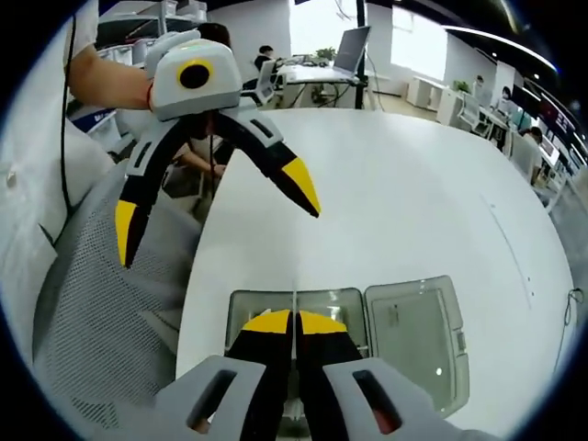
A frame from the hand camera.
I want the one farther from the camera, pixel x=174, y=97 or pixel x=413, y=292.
Pixel x=413, y=292 is the farther one.
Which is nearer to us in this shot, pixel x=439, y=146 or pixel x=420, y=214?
Pixel x=420, y=214 is closest.
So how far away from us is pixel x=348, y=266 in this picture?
Approximately 22.0 centimeters.
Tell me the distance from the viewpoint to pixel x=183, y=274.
Somewhere near 22.9 centimeters.
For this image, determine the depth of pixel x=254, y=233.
I'd say 25.9 centimeters.
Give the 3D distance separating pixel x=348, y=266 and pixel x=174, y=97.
That's roughly 24.5 centimeters.
